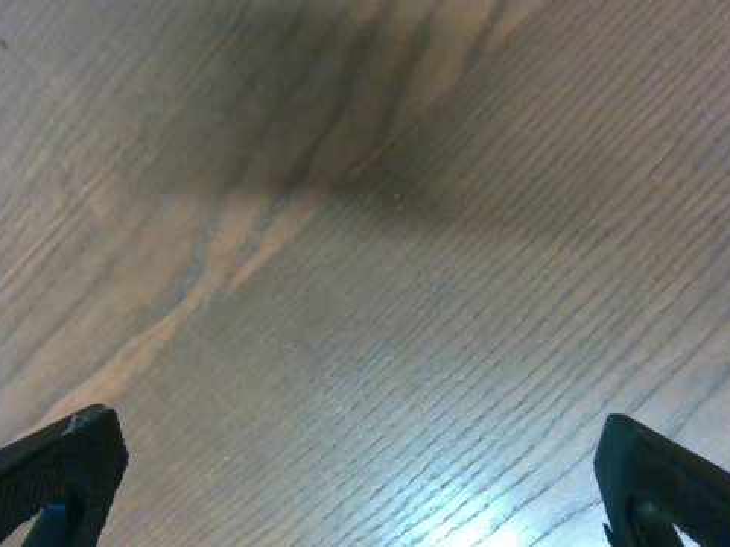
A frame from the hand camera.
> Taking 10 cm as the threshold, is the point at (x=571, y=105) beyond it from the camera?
Yes
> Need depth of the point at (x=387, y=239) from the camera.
21.3 cm
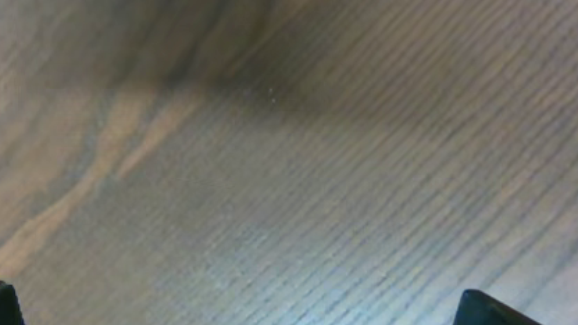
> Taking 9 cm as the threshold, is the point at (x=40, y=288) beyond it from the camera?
Yes
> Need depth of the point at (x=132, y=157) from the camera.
21.7 cm
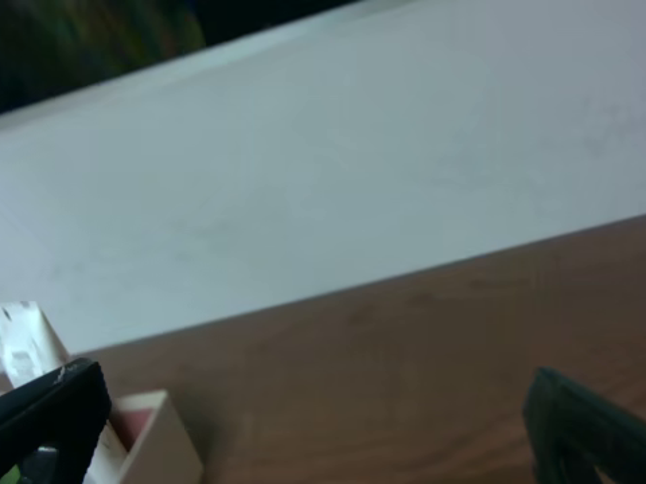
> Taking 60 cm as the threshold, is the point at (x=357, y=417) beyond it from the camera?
No
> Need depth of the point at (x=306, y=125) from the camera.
57.8 cm
